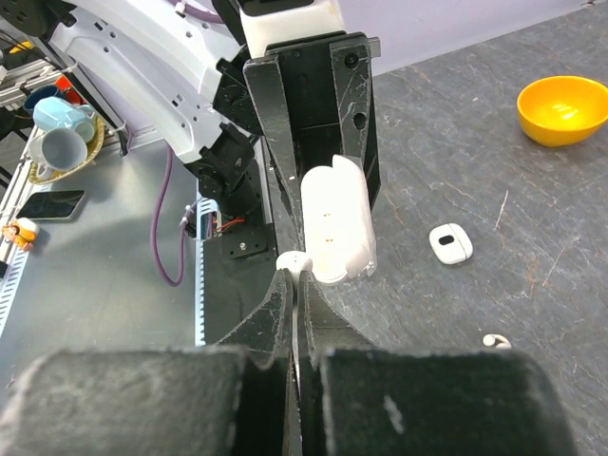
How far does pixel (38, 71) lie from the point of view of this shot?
43.2 inches
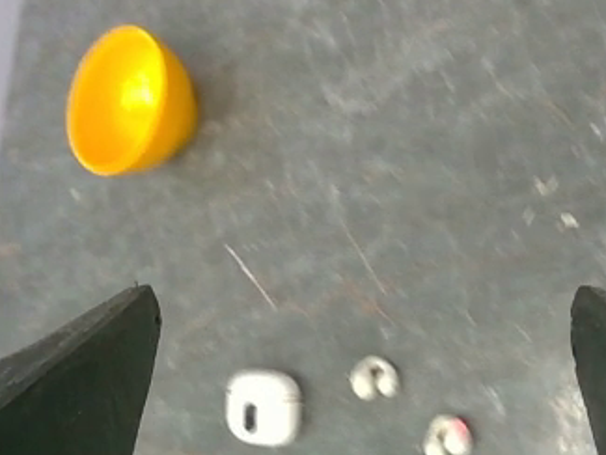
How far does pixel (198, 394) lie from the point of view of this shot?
21.1 inches
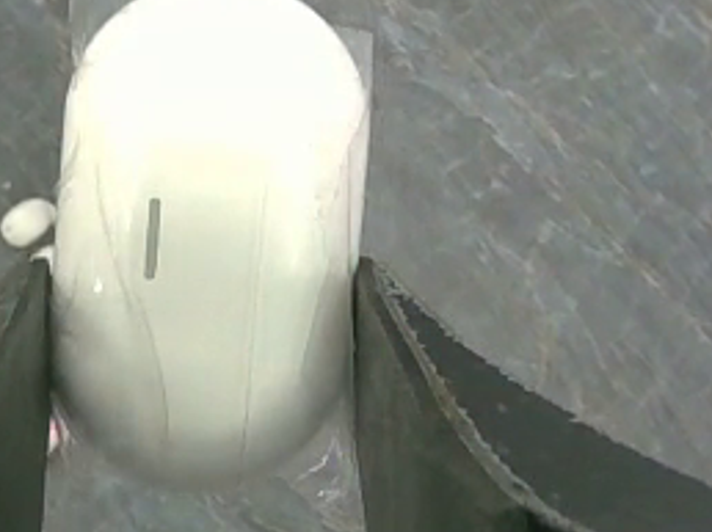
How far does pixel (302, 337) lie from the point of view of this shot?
5.3 inches
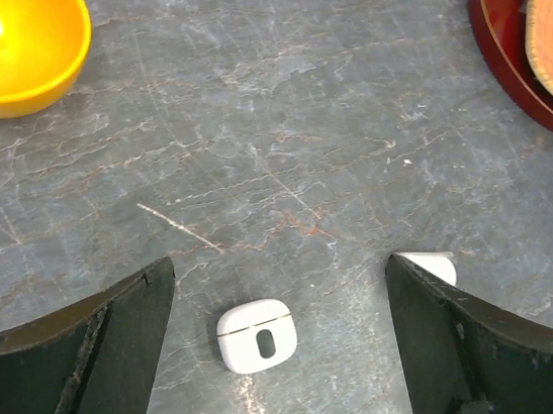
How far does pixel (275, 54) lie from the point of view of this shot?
14.5 inches
